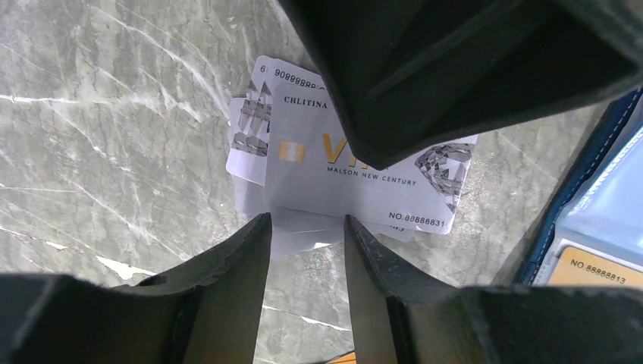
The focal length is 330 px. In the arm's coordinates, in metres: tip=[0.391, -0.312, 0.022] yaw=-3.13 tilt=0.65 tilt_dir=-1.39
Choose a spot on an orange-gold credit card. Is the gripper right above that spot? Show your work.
Orange-gold credit card: at (583, 269)
Spot straight below the gripper: (309, 217)
Gap right in the image ~ 0.120 m
Gap up in the image ~ -0.014 m
Image right, in the arm's axes = (cos(yaw), sin(yaw)) = (cos(-3.13), sin(-3.13)) = (-1.000, -0.012)
Image up, in the arm's axes = (-sin(yaw), cos(yaw)) = (0.012, -1.000)
Move = gap right * image right + gap up * image up = 0.120 * (-1.000, -0.012) + (-0.014) * (0.012, -1.000) = (-0.120, 0.013) m
Goal = tip + move = (0.391, -0.312) + (-0.120, 0.013) = (0.271, -0.299) m
Distance to move = sqrt((-0.120)**2 + 0.013**2) = 0.121 m
Lined up (within 0.02 m)? 0.121 >= 0.02, so no
